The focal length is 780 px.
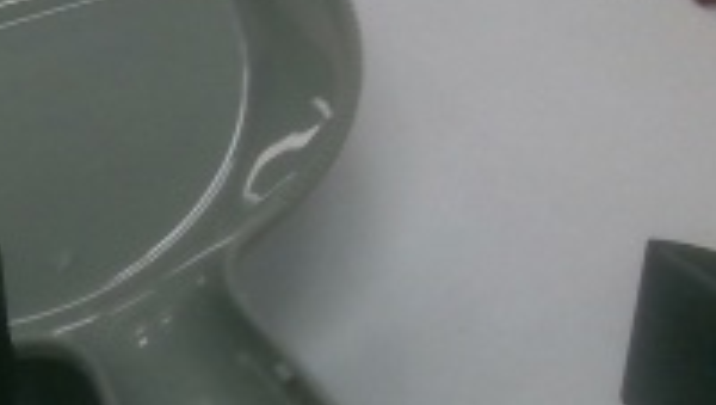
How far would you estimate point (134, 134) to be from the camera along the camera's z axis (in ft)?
0.60

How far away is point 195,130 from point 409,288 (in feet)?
0.21

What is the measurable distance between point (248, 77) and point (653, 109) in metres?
0.11

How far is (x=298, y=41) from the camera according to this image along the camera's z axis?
201mm

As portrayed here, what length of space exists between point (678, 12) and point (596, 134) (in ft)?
0.22

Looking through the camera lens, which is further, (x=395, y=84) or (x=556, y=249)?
(x=395, y=84)

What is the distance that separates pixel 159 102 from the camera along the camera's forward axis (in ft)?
0.62

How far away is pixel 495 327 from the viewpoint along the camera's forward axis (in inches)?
6.58

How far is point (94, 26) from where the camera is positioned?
0.20 m

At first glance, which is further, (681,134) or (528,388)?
(681,134)

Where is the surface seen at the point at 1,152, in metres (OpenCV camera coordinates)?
(-0.082, -0.012, 0.169)

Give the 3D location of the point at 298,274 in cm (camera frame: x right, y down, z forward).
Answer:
(-1.3, 1.5, 16.6)

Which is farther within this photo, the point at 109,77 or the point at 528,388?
the point at 109,77

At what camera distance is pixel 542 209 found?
19.1 cm

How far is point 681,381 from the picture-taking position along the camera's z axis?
9.0 cm

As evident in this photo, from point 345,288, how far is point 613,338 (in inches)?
2.26

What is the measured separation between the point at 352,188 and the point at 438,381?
0.05 meters

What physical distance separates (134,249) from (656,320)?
0.346ft

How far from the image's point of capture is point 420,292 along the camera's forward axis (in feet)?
0.55

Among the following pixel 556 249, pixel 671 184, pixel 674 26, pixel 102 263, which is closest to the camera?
pixel 102 263

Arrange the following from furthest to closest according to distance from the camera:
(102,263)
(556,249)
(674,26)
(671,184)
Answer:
(674,26) → (671,184) → (556,249) → (102,263)

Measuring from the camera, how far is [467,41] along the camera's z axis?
22.7cm

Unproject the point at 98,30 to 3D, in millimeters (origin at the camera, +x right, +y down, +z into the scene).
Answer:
(-69, -46, 201)
